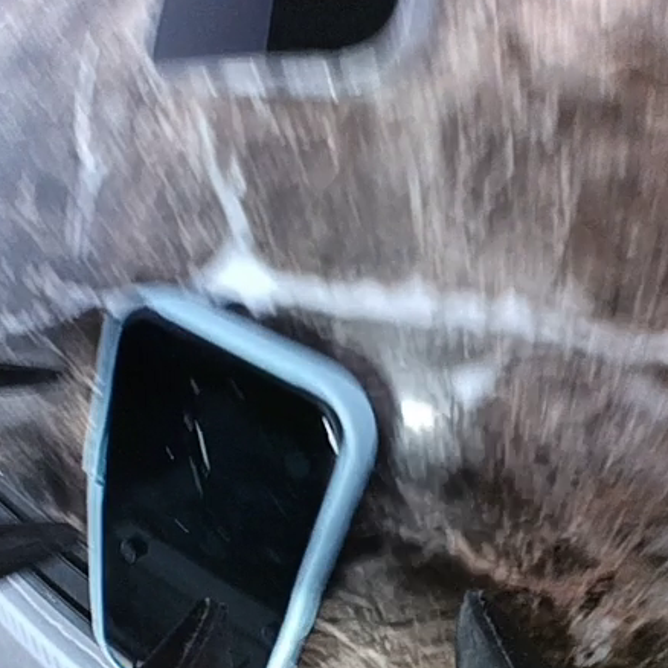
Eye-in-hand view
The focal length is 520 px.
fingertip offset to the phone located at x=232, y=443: Left: 0.025 m; up: 0.022 m; forward: 0.032 m.
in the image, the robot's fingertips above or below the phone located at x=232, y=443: Below.
